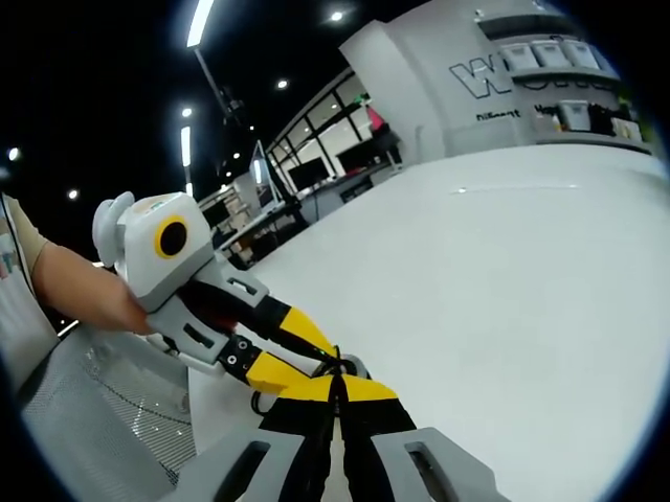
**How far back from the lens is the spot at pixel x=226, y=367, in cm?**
11.5 centimeters.

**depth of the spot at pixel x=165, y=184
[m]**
2.871 meters.

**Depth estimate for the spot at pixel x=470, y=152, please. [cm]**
86.5 centimeters.

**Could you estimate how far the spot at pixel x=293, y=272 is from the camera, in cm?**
40.0 centimeters.

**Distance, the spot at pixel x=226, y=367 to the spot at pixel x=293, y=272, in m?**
0.290 meters.

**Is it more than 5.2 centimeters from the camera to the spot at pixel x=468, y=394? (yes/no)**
Yes.

